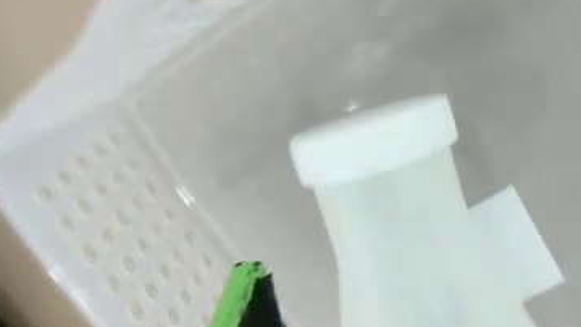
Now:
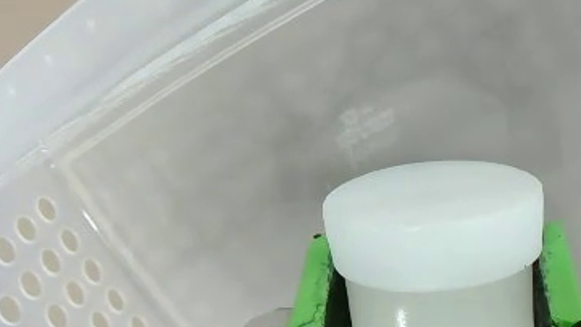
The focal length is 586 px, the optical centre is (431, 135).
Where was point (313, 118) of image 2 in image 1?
[331, 58]
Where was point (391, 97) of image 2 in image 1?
[390, 40]
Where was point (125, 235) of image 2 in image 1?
[177, 163]
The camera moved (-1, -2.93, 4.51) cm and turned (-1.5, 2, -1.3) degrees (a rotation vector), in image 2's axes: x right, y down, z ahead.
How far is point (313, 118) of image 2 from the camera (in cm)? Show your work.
Same point in image 1: (331, 58)
Lens distortion: small
Without the rotation = (331, 58) rotated by (1.5, -2, 1.3) degrees = (311, 39)
Parallax in y = 39 - 118 = -79 px
Pixels from centre = 39 - 135 = -96 px
Depth = (focal length · move down - pixels from centre · move ahead) / parallax = (586 · (-2.93) - (-96) · 4.51) / (-79) = (-1716.98 - (-432.96)) / (-79) = -1284.02 / (-79) = 16.3 cm
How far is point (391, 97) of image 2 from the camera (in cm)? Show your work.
Same point in image 1: (390, 40)
Lens distortion: small
Without the rotation = (390, 40) rotated by (1.5, -2, 1.3) degrees = (372, 23)
Parallax in y = 23 - 97 = -74 px
Pixels from centre = 23 - 135 = -112 px
Depth = (focal length · move down - pixels from centre · move ahead) / parallax = (586 · (-2.93) - (-112) · 4.51) / (-74) = (-1716.98 - (-505.12)) / (-74) = -1211.86 / (-74) = 16.4 cm
